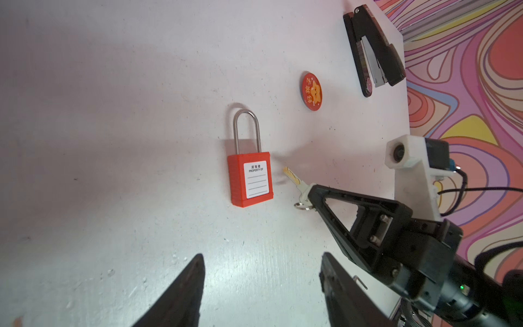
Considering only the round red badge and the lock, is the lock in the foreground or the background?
The foreground
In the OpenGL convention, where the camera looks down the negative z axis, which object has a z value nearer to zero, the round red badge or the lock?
The lock
